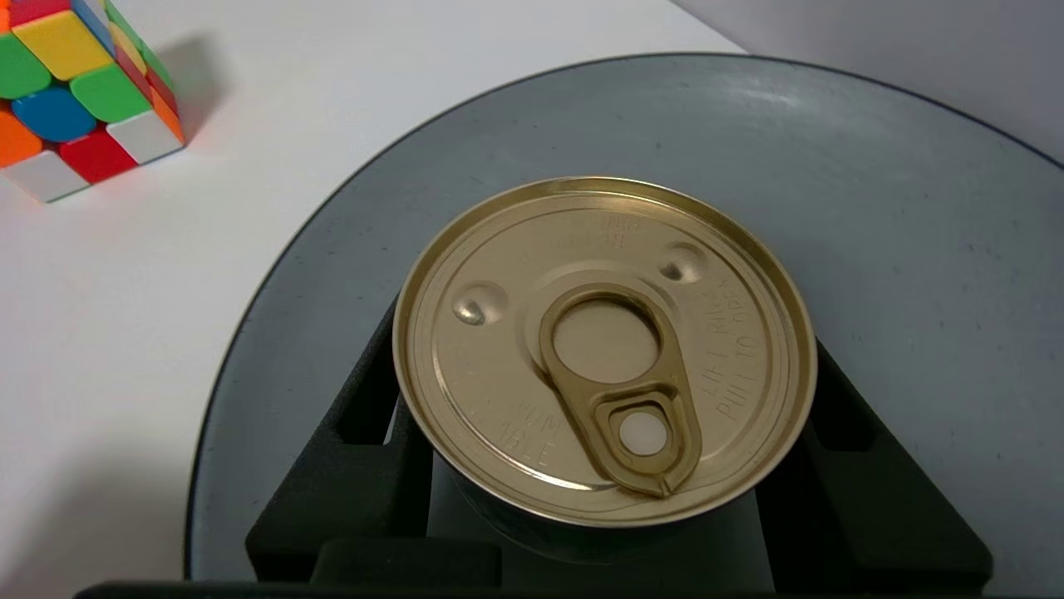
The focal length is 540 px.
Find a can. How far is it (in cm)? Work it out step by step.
Pixel: (604, 345)
Endpoints: (424, 433), (784, 271)
Size in pixels = √((784 − 424)² + (433 − 271)²) = 395 px
Actual size ≈ 7.1 cm
Distance from the camera = focal length × actual size ÷ size in pixels = 540 × 7.1 ÷ 395 = 9.7 cm
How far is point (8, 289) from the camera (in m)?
0.19
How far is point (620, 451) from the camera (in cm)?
8.3
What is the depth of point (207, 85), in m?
0.23
